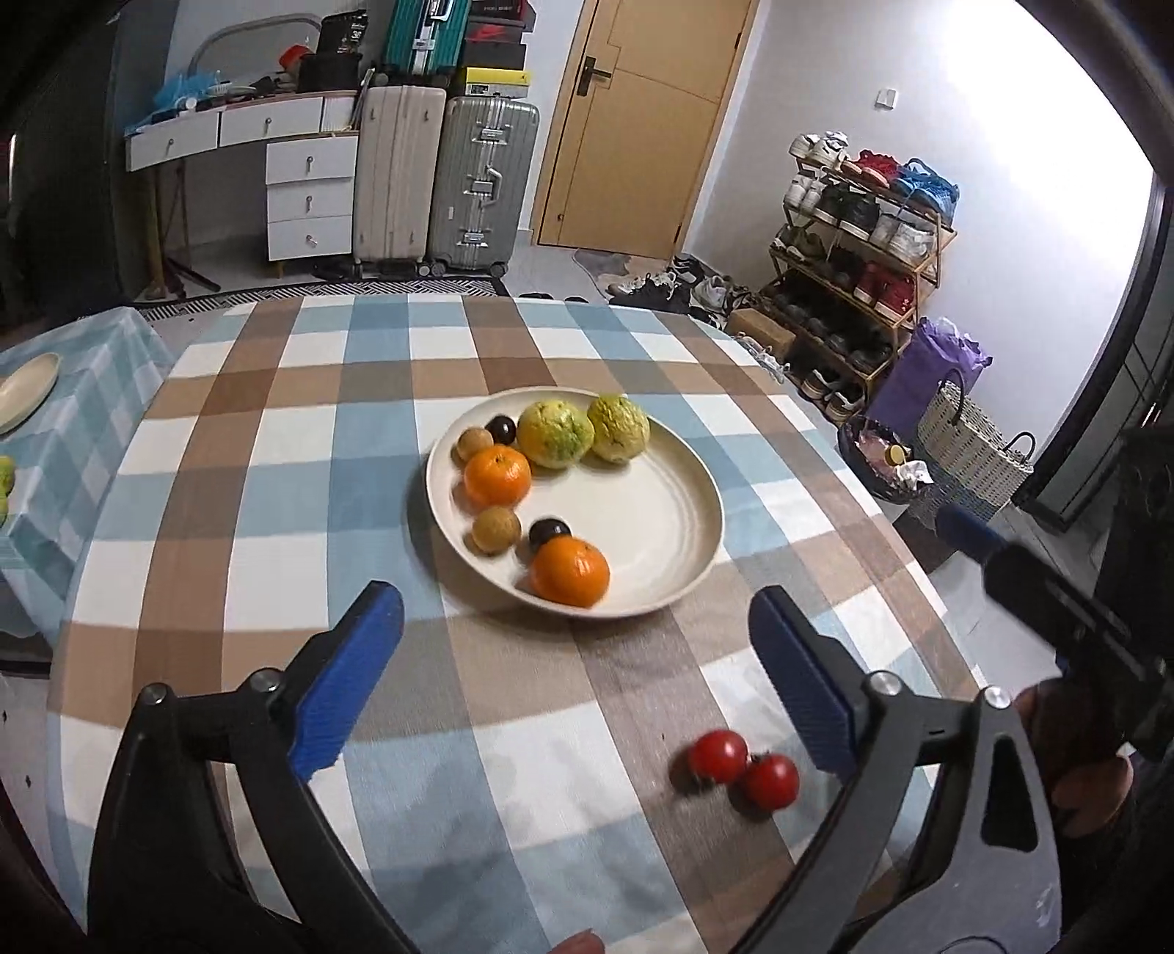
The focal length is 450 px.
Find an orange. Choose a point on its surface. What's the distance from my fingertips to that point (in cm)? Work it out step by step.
Where the fingertips would meet: pixel (574, 578), depth ≈ 13.1 cm
Orange: pixel (569, 571), depth ≈ 26.0 cm
Forward = object depth - fingertip depth = 26.0 - 13.1 = 12.9 cm
Right of the fingertips ≈ -0.3 cm
Down from the fingertips ≈ 3.0 cm
Straight-line distance = √(forward² + right² + down²) = √(12.9² + (-0.3)² + 3.0²) = 13.2 cm
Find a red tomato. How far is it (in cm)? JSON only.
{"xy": [719, 756], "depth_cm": 19.9}
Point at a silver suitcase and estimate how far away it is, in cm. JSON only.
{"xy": [486, 144], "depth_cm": 156.7}
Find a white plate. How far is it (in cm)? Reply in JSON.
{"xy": [654, 514], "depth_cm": 36.1}
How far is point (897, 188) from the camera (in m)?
1.149
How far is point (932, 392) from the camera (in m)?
1.186
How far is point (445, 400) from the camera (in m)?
0.417
